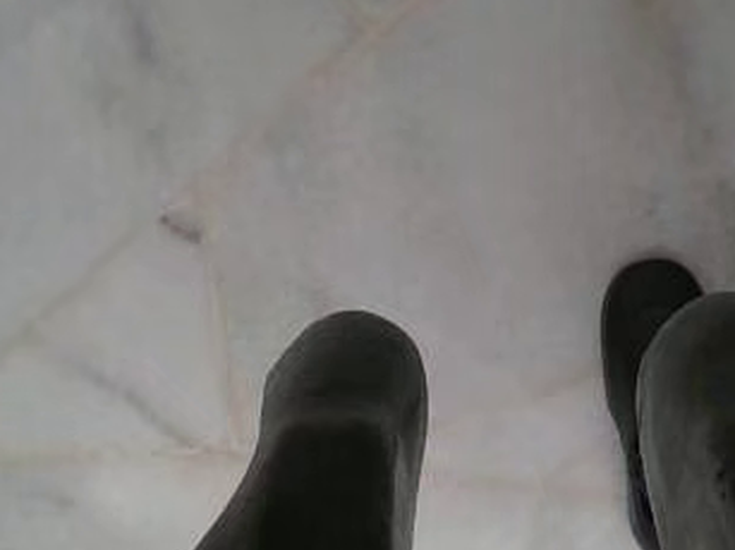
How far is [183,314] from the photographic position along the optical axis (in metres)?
0.651

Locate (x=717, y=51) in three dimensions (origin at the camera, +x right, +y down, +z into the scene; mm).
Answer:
(210, -134, 574)

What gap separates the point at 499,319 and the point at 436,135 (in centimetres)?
12.0

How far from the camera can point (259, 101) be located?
63.0 centimetres

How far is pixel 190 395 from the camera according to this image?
654 millimetres

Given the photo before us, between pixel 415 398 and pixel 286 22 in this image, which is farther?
pixel 286 22

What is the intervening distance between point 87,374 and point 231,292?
0.115 metres

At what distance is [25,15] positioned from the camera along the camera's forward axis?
0.661 m

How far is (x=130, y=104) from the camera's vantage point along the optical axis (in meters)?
0.649

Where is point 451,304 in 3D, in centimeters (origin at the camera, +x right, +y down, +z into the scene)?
(5.3, 1.9, 61.1)

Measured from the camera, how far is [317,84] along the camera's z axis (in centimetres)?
62.2

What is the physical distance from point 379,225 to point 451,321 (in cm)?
7.5

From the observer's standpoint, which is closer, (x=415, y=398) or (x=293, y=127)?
(x=415, y=398)

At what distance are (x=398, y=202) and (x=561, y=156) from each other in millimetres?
104

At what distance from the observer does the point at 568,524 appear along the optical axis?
60.3 centimetres

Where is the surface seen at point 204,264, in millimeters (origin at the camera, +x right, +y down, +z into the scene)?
(-104, -6, 645)

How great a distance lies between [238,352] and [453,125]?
0.661 ft

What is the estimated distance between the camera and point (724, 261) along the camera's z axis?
57.3cm

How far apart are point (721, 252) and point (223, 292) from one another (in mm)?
314

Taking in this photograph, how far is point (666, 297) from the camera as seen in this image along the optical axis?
0.563 meters
